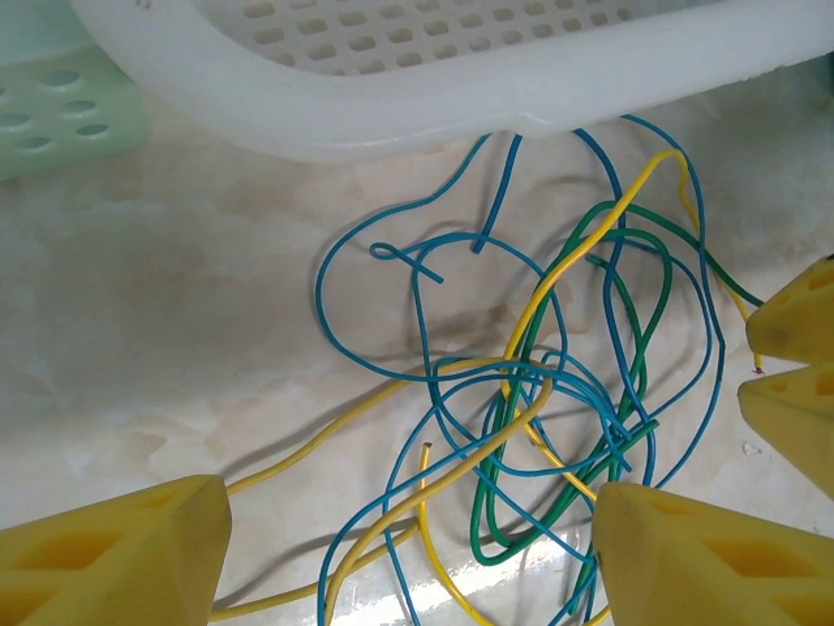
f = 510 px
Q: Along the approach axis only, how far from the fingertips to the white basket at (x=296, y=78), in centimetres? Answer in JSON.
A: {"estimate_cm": 1.5}
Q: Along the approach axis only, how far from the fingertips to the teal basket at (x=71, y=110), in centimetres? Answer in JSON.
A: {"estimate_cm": 6.4}
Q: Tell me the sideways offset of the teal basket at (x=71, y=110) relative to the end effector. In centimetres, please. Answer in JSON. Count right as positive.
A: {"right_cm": -8.4}
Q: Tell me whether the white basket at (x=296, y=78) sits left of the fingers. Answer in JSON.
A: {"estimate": true}
